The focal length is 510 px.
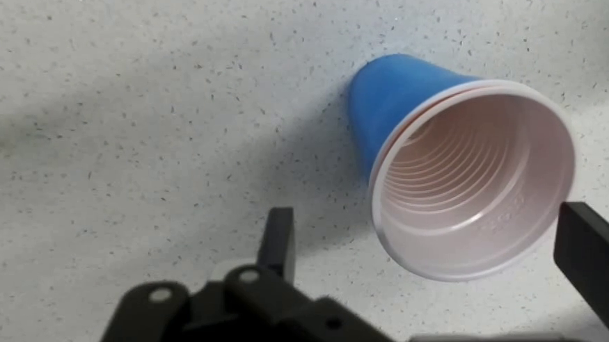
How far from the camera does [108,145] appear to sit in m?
0.305

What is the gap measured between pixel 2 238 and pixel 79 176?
2.61 inches

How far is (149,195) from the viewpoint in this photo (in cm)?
32.5

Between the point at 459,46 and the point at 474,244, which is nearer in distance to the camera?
the point at 474,244

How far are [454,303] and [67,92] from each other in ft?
1.074

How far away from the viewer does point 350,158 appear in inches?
13.15

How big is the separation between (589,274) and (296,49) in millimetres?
202

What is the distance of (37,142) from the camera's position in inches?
11.75

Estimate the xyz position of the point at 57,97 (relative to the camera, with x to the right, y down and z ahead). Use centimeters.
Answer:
(-13.5, -4.0, 28.8)

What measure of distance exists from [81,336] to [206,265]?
4.16 inches

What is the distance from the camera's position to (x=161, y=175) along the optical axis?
1.048ft

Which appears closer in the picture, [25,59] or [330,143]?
[25,59]

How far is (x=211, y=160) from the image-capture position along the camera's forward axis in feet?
1.047

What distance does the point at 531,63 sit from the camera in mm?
320

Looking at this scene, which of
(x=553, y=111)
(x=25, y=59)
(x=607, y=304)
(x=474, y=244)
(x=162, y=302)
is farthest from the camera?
(x=25, y=59)

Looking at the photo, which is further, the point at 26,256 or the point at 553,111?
the point at 26,256

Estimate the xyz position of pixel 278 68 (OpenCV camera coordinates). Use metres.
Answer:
(-0.015, -0.059, 0.297)

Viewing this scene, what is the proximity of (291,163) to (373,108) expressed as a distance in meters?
0.100

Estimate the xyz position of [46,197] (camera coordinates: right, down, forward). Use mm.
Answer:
(-155, 16, 316)

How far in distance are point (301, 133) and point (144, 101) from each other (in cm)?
9.3

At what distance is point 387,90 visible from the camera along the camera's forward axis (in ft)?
0.787

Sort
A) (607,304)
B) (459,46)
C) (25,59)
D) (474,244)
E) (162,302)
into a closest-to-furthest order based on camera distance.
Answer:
(162,302), (607,304), (474,244), (25,59), (459,46)

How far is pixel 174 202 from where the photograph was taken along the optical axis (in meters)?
0.330
